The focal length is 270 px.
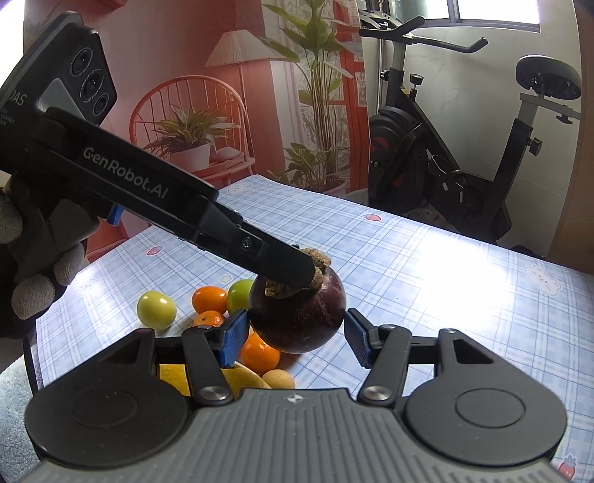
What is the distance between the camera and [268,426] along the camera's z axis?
46 mm

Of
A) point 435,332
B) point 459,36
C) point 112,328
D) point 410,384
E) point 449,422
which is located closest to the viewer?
point 449,422

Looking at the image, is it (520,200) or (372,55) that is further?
(372,55)

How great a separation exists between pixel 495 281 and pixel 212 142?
2.988 ft

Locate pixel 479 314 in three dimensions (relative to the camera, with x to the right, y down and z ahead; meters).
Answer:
(0.204, 0.076, 0.251)

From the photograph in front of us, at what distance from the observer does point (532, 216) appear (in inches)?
32.55

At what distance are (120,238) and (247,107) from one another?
670 millimetres

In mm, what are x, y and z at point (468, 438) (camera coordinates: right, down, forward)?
(34, 38, 36)

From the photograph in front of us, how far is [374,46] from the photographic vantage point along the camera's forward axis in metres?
1.19

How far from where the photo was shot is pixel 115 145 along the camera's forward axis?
8.3 cm

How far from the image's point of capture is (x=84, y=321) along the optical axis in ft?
1.02

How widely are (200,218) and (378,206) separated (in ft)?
4.43

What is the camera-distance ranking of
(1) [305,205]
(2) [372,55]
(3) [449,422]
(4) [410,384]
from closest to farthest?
(3) [449,422] → (4) [410,384] → (1) [305,205] → (2) [372,55]

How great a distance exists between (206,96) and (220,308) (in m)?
0.80

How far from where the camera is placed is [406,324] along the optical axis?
0.26 meters

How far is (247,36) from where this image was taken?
742mm

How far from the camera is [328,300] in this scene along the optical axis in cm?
13.2

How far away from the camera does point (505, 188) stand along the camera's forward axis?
0.69 meters

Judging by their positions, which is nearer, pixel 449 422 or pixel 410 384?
pixel 449 422

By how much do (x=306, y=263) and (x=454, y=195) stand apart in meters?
0.98

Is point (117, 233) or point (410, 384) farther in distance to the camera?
point (117, 233)

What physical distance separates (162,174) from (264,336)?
0.09 meters

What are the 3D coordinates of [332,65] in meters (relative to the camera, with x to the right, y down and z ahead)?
(0.146, -0.699, 0.905)
